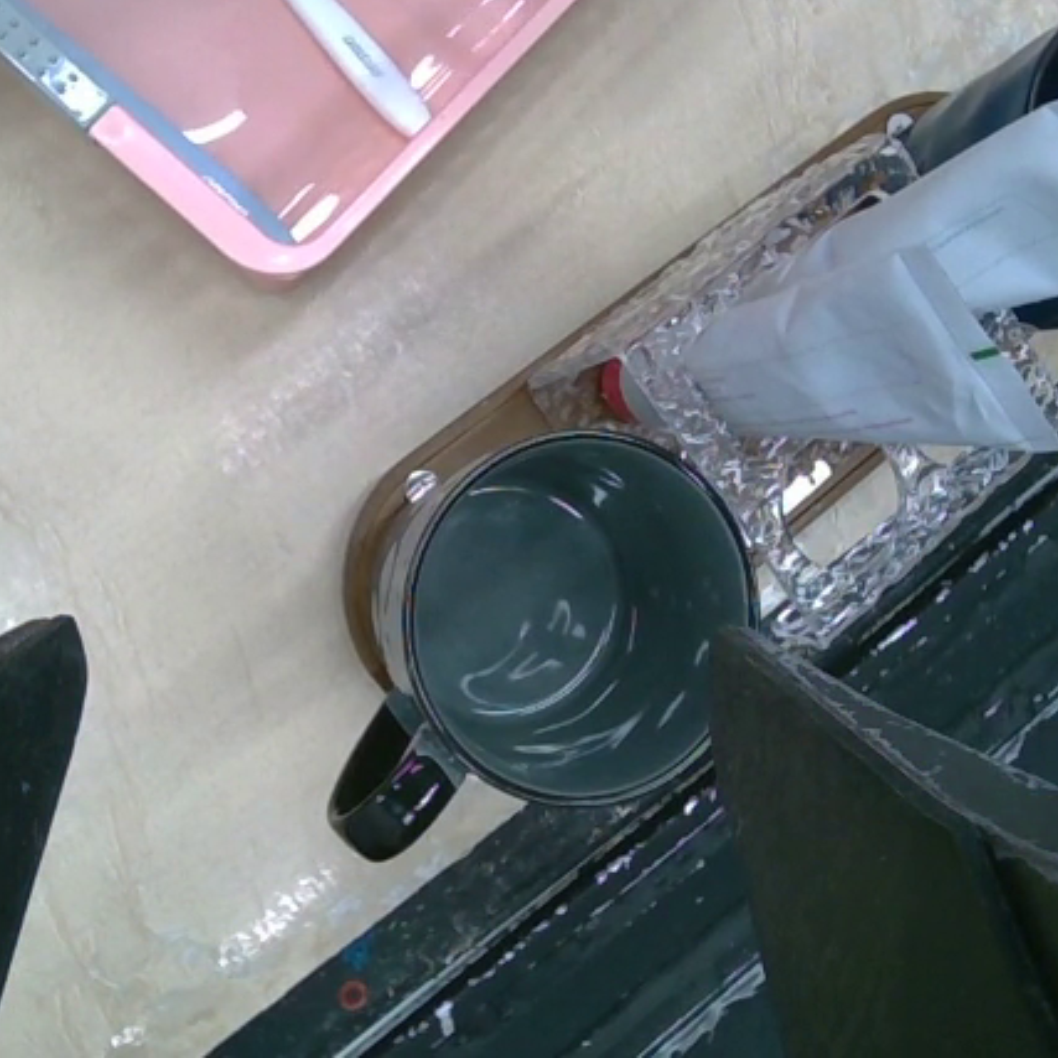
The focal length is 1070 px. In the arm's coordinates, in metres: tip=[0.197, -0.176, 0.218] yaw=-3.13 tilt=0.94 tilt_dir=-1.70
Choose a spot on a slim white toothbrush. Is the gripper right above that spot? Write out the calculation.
Slim white toothbrush: at (355, 53)
Going straight down, the gripper lands at: (297, 594)
Offset right in the image ≈ 0.015 m
Offset up in the image ≈ 0.181 m
Image right, in the arm's axes = (cos(yaw), sin(yaw)) = (cos(-3.13), sin(-3.13)) = (-1.000, -0.012)
Image up, in the arm's axes = (-sin(yaw), cos(yaw)) = (0.012, -1.000)
Move = offset right × image right + offset up × image up = 0.015 × (-1.000, -0.012) + 0.181 × (0.012, -1.000) = (-0.013, -0.181) m
Goal = tip + move = (0.197, -0.176) + (-0.013, -0.181) = (0.184, -0.357) m
Length of the move = √((-0.013)² + (-0.181)²) = 0.181 m
Lined up (within 0.02 m)? 0.181 ≥ 0.02, so no
